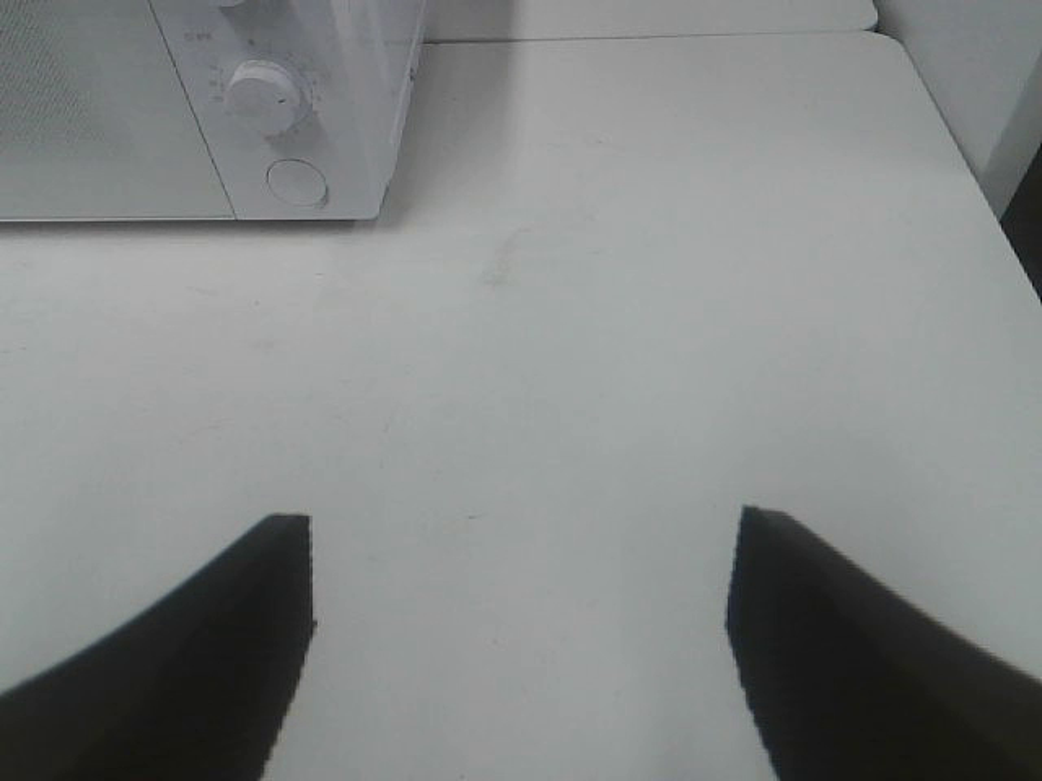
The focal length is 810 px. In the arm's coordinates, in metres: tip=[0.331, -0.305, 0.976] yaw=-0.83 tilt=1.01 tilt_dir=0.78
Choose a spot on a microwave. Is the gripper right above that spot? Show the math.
Microwave: pixel (328, 83)
Spot straight below the gripper: below the picture
Gap right in the picture ≈ -0.107 m
Gap up in the picture ≈ 0.345 m
Picture right, in the arm's axes = (cos(yaw), sin(yaw)) = (cos(-0.83), sin(-0.83)) = (0.675, -0.738)
Picture up, in the arm's axes = (-sin(yaw), cos(yaw)) = (0.738, 0.675)
Move = gap right · picture right + gap up · picture up = -0.107 · (0.675, -0.738) + 0.345 · (0.738, 0.675) = (0.182, 0.312) m
New position = tip + move = (0.331, -0.305) + (0.182, 0.312) = (0.513, 0.007) m
Distance to move = √(0.182² + 0.312²) = 0.361 m
Lined up (within 0.02 m)? 0.361 ≥ 0.02, so no
